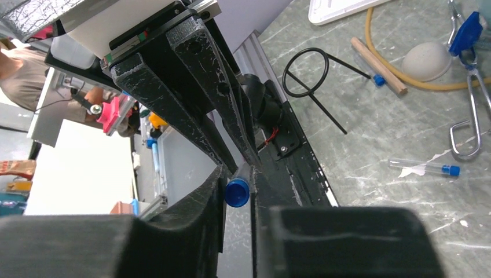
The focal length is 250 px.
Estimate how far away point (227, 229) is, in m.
0.577
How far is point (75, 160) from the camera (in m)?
2.407
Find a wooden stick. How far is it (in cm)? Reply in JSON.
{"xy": [377, 66], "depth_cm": 42.7}
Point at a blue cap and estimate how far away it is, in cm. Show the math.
Pixel: (237, 187)
Edge pixels: (237, 178), (237, 207)
Apparent span = 207 - 178 = 29 px
True span ~ 1.5 cm
Distance = focal length * true span / apparent span = 250 * 1.5 / 29 = 12.9 cm
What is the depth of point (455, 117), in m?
0.340
